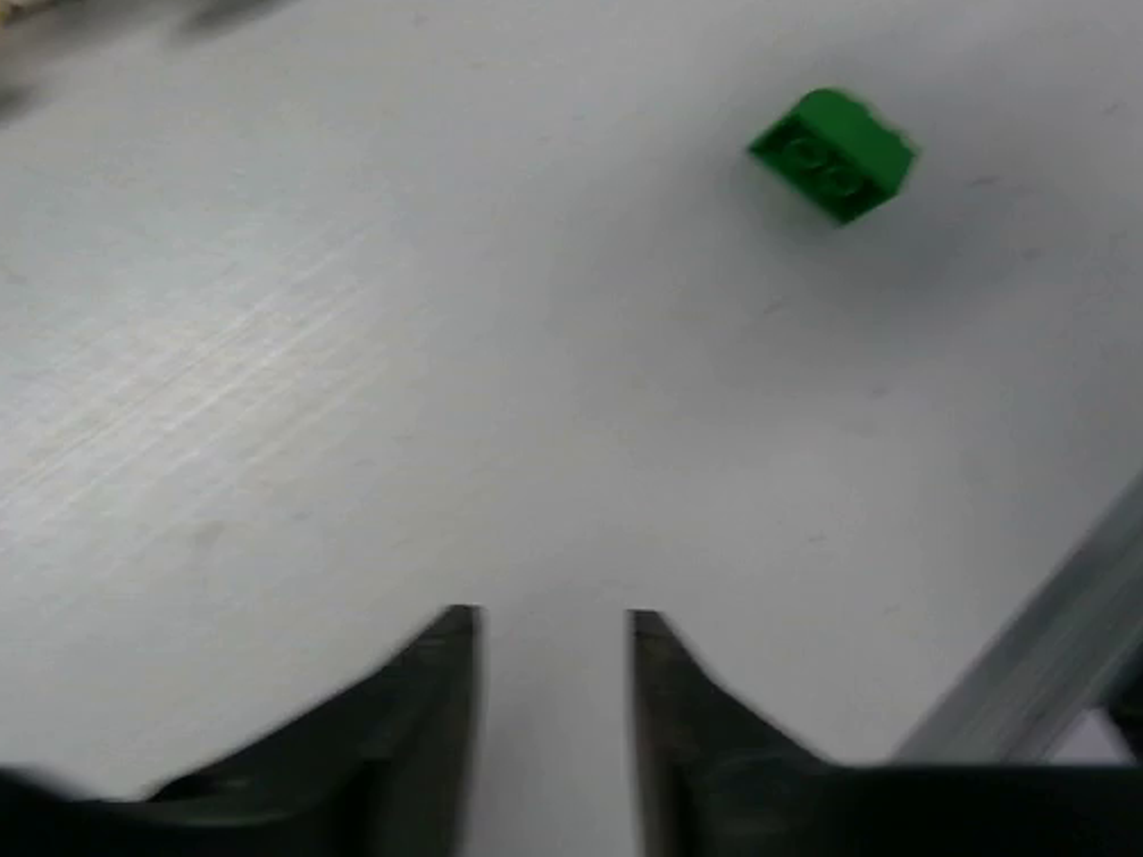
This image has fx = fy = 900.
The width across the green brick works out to 4.5 centimetres.
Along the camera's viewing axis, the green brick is 30.4 centimetres out.
